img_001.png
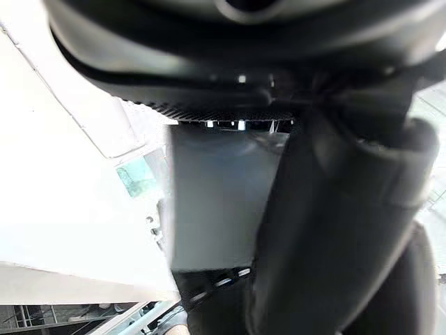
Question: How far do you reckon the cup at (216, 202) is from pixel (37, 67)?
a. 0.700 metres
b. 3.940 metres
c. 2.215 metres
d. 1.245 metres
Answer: a

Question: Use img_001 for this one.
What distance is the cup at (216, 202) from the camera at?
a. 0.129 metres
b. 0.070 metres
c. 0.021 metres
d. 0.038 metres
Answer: b

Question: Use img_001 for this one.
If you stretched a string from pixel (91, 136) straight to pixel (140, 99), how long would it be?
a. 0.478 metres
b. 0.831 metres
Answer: b

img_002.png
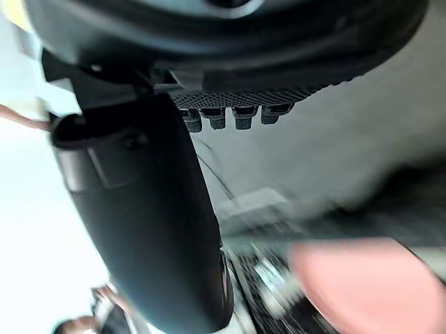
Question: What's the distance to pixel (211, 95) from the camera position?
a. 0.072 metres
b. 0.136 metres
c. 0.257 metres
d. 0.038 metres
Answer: a

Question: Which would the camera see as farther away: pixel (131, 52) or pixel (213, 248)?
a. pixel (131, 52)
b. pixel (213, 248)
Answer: b

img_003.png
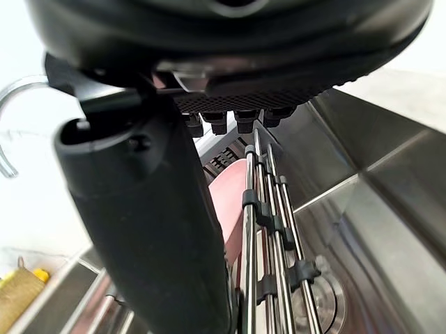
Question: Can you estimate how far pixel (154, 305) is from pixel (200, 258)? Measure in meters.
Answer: 0.020 metres

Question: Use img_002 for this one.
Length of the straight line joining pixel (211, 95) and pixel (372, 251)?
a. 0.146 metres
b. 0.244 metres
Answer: b

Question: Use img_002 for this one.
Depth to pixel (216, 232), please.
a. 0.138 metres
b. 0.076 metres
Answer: b

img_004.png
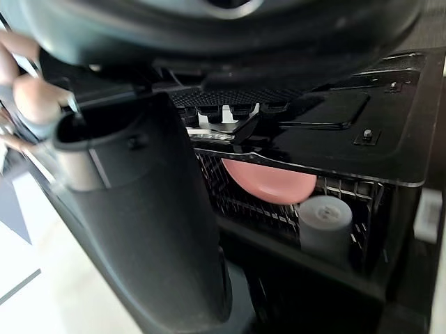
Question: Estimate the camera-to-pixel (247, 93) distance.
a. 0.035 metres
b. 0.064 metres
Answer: b

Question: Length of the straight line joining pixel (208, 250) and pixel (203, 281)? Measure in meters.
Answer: 0.011 metres

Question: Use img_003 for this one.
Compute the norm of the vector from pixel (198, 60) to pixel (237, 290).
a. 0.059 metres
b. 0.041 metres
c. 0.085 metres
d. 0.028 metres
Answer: c

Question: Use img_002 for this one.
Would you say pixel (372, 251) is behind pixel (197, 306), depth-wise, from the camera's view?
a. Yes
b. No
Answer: a

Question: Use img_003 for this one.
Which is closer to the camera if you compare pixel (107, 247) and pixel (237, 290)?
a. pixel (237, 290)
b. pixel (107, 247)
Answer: b

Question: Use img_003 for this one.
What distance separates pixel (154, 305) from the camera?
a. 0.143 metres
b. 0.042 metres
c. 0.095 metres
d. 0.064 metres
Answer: d

